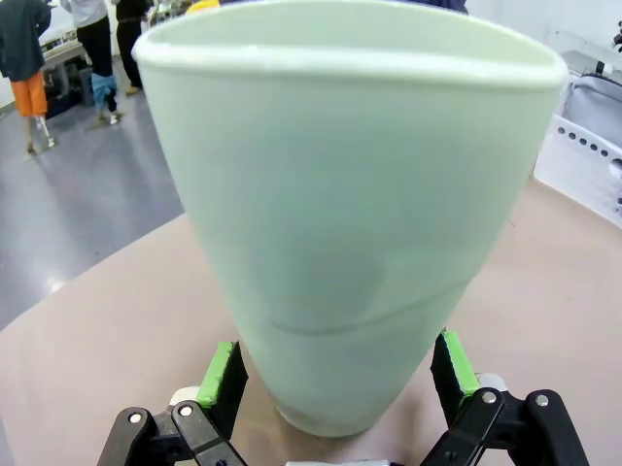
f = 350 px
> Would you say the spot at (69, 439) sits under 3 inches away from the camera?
no
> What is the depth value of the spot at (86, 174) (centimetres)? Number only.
190.0
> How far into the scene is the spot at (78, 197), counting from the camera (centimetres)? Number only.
172.5
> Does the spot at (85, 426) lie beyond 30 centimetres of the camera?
no
